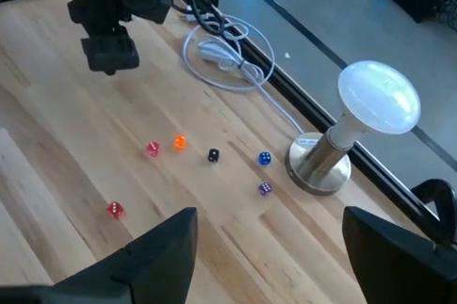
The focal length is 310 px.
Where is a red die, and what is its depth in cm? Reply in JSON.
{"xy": [115, 209], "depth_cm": 36.4}
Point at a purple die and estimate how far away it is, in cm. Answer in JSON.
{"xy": [264, 187], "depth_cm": 42.1}
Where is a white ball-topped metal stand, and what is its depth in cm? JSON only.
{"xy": [377, 91], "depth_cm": 32.0}
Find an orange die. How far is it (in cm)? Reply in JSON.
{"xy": [180, 138], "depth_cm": 42.7}
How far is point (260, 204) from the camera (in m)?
0.42
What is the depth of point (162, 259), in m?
0.07
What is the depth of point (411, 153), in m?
1.72
